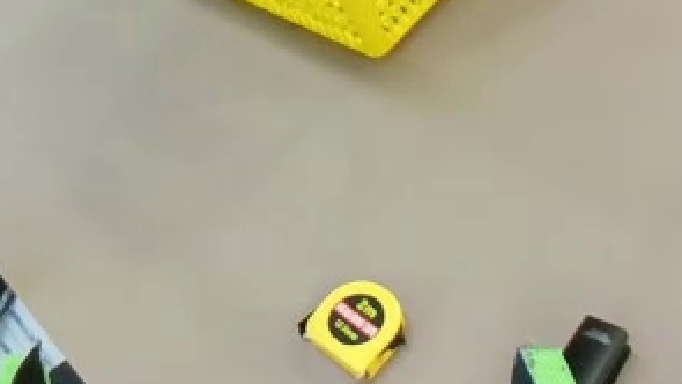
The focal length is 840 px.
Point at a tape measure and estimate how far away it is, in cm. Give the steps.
Location: (354, 327)
Opposite edges: (332, 357), (388, 289)
Size in the image = sqrt((388 - 332)^2 + (357 - 289)^2) = 88 px
Physical size ≈ 5.8 cm
Distance = focal length * physical size / size in the image = 840 * 5.8 / 88 = 55.4 cm
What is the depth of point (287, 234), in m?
0.63
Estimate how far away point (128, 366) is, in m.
0.60
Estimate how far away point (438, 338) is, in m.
0.53
